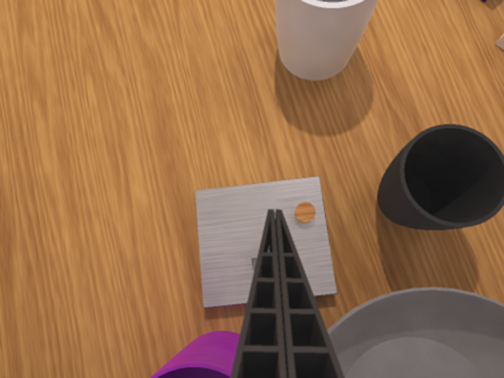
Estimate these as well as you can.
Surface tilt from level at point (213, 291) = 0 deg
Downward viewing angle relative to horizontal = 78 deg
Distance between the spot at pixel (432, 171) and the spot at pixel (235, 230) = 142 mm
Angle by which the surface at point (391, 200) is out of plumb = 5 deg
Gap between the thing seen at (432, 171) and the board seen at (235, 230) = 37 mm
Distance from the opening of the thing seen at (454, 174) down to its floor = 69 mm
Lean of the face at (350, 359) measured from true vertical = 59 deg
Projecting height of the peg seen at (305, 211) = 7 mm
